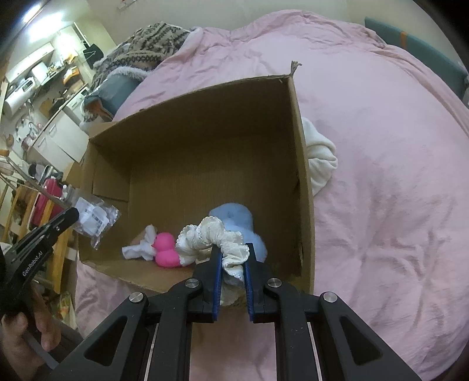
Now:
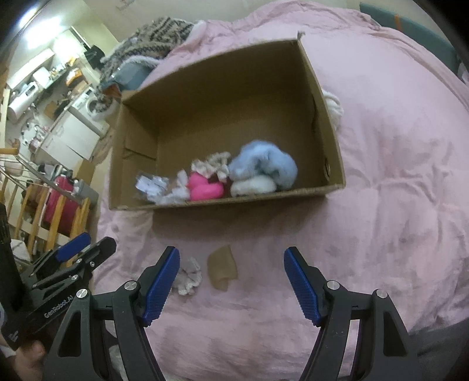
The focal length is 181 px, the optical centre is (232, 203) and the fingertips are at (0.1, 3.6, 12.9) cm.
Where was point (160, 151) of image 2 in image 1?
[132, 192]
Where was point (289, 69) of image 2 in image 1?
[277, 110]
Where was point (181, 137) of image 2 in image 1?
[152, 181]
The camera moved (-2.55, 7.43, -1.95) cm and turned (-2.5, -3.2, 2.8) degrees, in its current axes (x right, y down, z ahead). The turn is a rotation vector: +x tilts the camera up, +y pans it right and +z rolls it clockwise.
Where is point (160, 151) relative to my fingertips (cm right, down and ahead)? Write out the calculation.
Same point in image 1: (132, 192)
Lens distortion: too large to triangulate
Depth ≈ 31.2 cm
Right of the camera ≈ -13.7 cm
Down from the camera ≈ -9.8 cm
Offset = (right, down, depth) - fingertips = (-13.7, -9.8, 31.2) - (0.1, 3.6, 12.9) = (-13.8, -13.4, 18.3) cm
Is that point where the fingertips would close? no
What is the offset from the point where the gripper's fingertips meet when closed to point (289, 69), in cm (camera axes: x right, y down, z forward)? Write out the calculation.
Same point in image 1: (277, 110)
Lens distortion: too large to triangulate
Depth ≈ 18.7 cm
Right of the camera ≈ 7.7 cm
Down from the camera ≈ -18.2 cm
Offset = (right, down, depth) - fingertips = (7.7, -18.2, 18.7) - (0.1, 3.6, 12.9) = (7.6, -21.8, 5.8) cm
Is that point where the fingertips would close? no
